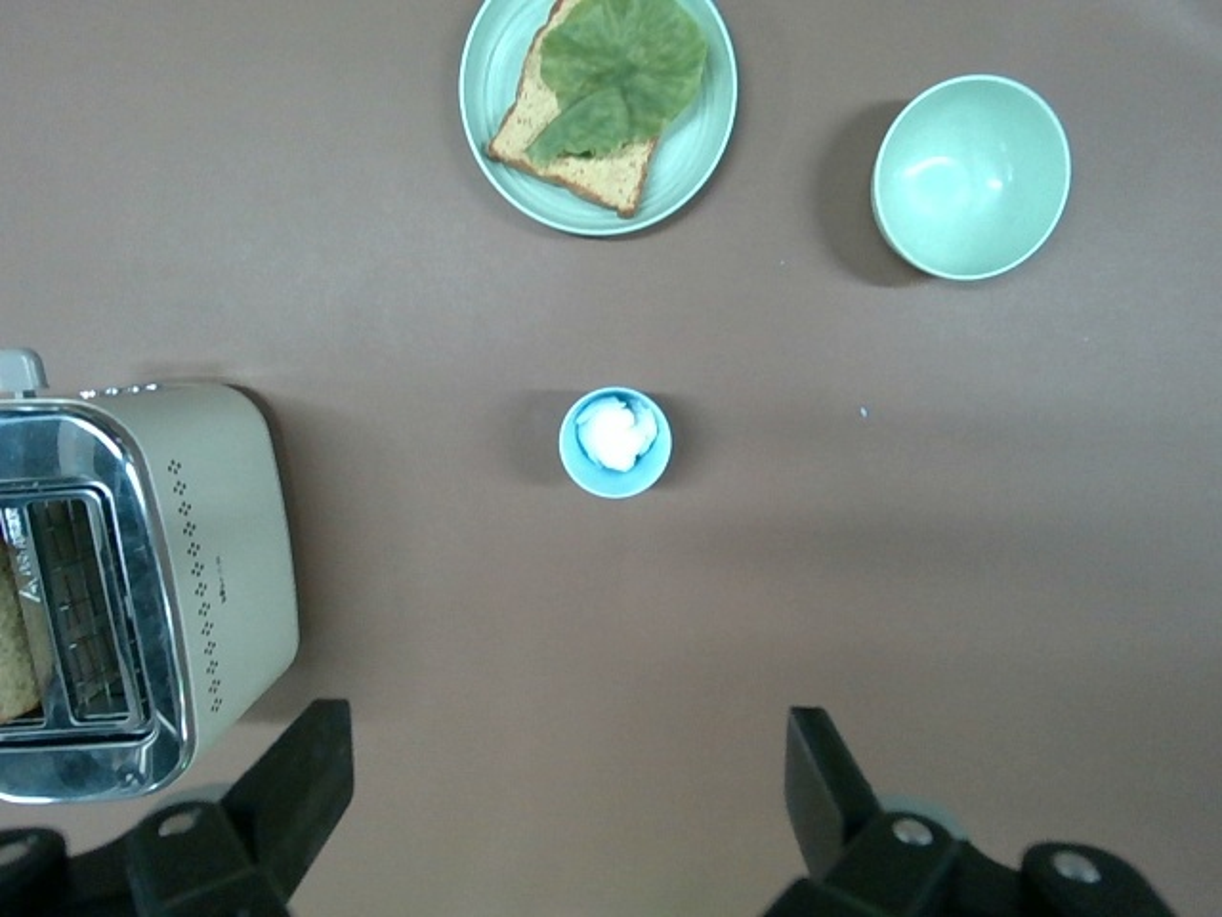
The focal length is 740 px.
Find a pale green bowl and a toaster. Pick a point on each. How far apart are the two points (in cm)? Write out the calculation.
Pale green bowl: at (970, 176), depth ≈ 54.4 cm
Toaster: at (230, 554), depth ≈ 50.3 cm
Gap in the image plane ≈ 59.5 cm
Depth gap = 54.4 - 50.3 = 4.1 cm
Straight-line distance = √(gap in the image plane² + depth gap²) = √(59.5² + 4.1²) = 59.6 cm
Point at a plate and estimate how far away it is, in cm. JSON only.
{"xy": [497, 58], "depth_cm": 53.5}
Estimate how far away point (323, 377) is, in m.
0.589
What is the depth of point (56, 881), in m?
0.097
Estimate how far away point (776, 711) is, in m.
0.634
